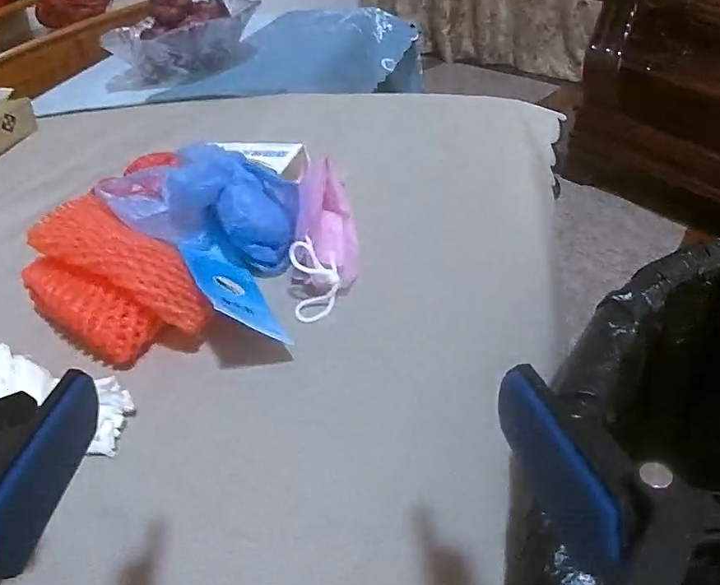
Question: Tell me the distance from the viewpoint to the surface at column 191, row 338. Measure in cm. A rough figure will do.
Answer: about 27 cm

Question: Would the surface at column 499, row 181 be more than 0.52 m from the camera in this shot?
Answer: no

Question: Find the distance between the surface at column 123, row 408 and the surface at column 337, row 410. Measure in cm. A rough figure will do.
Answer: about 11 cm

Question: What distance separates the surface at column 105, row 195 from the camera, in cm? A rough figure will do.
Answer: about 29 cm

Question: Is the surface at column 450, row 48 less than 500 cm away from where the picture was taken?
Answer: yes

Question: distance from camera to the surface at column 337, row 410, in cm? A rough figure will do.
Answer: about 23 cm

